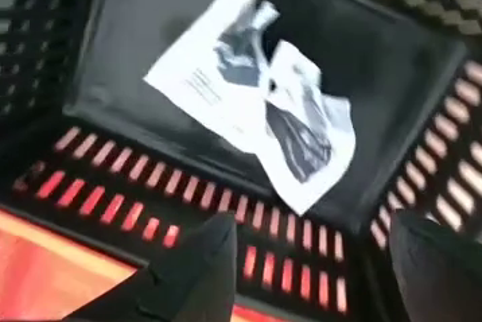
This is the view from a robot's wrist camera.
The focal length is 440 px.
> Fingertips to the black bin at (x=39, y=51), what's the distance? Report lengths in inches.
3.9 in
